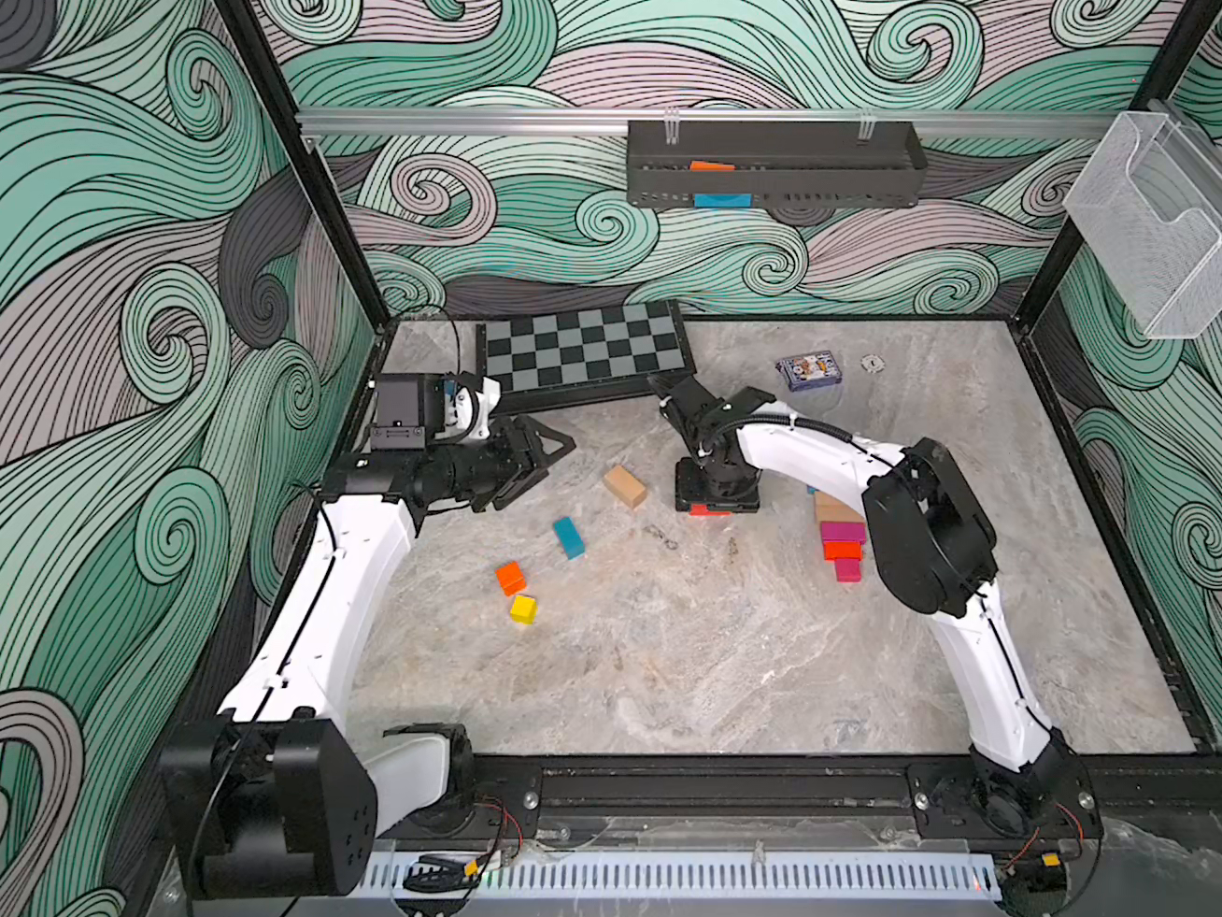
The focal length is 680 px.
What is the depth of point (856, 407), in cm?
111.4
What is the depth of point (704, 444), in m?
0.744
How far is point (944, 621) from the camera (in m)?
0.590
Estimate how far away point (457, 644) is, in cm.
86.5
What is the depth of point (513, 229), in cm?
115.1
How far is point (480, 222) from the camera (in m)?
1.131
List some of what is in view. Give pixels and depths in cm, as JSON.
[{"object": "teal small block", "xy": [573, 543], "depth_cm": 94.0}, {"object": "orange cube block", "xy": [510, 578], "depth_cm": 89.6}, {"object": "clear acrylic holder", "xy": [1164, 223], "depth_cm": 79.5}]
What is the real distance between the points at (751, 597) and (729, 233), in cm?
58.8
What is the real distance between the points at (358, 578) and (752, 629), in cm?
54.3
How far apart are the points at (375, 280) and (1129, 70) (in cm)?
121.7
